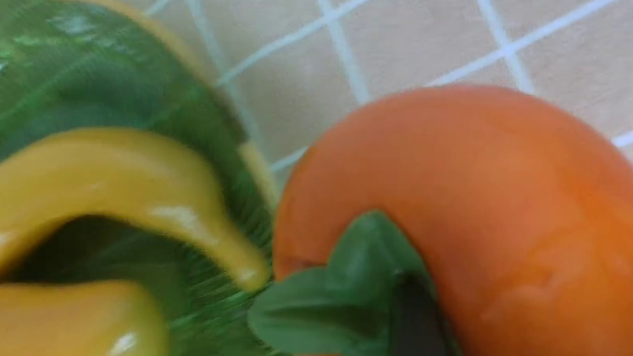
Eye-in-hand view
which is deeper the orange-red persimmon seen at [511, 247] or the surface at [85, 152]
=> The surface at [85, 152].
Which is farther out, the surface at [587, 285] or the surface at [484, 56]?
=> The surface at [484, 56].
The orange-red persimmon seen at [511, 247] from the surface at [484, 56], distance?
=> 0.150 metres.
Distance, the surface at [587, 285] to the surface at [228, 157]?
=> 0.173 metres.
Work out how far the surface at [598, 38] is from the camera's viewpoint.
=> 0.212 metres.
